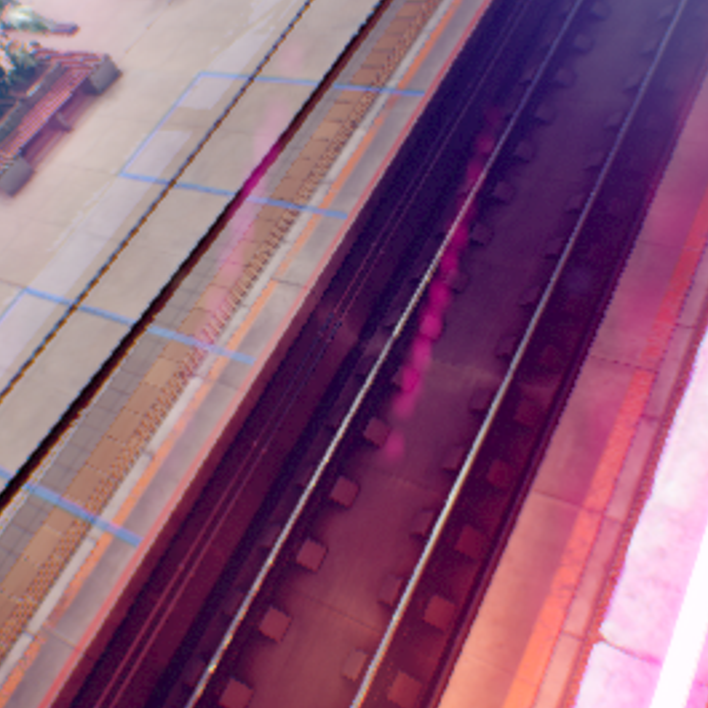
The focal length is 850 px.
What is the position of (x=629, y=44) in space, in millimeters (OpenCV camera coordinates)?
(5306, -6015, 16036)

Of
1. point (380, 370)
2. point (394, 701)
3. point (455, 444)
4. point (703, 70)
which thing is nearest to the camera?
point (394, 701)

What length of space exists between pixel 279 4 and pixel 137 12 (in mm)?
4299

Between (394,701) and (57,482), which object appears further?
(57,482)

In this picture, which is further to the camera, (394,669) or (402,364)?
(402,364)

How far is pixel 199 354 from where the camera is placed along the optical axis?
44.2 ft

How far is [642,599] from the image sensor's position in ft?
10.6

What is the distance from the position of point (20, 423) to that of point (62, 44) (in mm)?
11661

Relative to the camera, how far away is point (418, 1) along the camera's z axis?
17001mm

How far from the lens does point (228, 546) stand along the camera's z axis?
41.9 feet

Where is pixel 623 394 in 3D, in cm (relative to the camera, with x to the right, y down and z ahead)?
(336, 46, 1073)

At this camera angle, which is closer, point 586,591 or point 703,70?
point 586,591

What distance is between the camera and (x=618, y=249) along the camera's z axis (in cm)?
1363

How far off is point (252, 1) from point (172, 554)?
42.5 ft

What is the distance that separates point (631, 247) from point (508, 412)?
3.34m

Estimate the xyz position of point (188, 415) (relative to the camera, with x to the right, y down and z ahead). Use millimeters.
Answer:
(-2474, 866, 12883)

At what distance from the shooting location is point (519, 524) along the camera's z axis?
10265 millimetres

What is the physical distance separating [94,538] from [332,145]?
7774mm

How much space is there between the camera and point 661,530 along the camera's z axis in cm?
335

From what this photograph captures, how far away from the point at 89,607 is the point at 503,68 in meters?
12.2

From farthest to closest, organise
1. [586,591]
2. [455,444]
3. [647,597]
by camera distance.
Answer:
[455,444] → [586,591] → [647,597]

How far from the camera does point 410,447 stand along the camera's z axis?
12767 millimetres

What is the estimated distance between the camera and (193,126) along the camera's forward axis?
1704 centimetres
